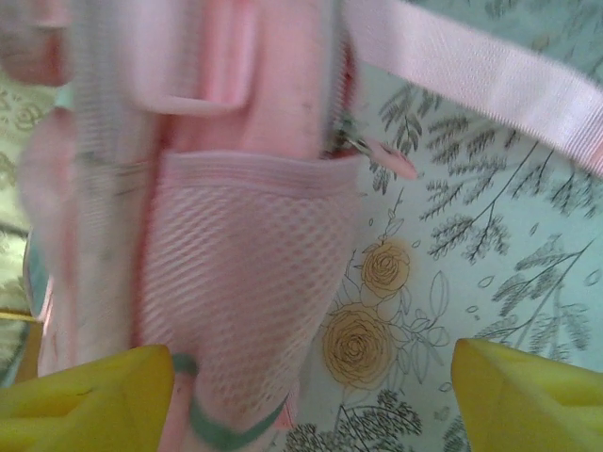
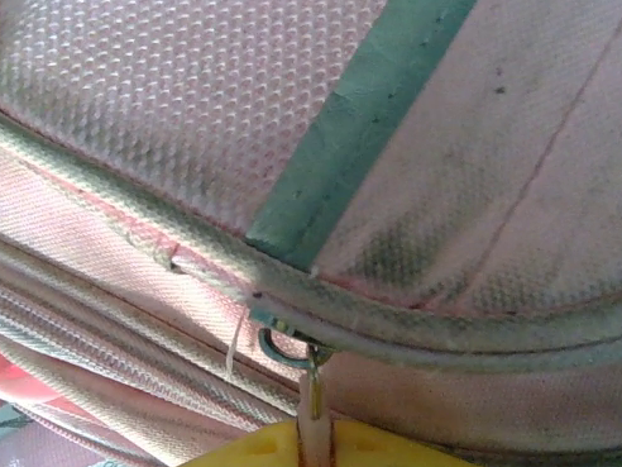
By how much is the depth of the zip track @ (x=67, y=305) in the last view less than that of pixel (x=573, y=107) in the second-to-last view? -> 4.4 cm
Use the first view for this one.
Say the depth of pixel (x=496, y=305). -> 15.2 cm
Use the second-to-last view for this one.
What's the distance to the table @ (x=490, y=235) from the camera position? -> 16.3 cm
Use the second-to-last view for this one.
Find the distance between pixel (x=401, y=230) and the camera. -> 19.0 cm
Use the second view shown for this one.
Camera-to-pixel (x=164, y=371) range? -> 9.5 cm
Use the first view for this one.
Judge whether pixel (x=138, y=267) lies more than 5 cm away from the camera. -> yes
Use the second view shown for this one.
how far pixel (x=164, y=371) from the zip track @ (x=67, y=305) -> 2.2 cm
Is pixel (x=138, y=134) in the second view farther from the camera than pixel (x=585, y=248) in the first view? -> no
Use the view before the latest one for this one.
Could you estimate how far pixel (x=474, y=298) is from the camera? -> 15.8 cm
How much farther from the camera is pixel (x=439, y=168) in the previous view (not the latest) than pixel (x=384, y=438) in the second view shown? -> 10.9 cm
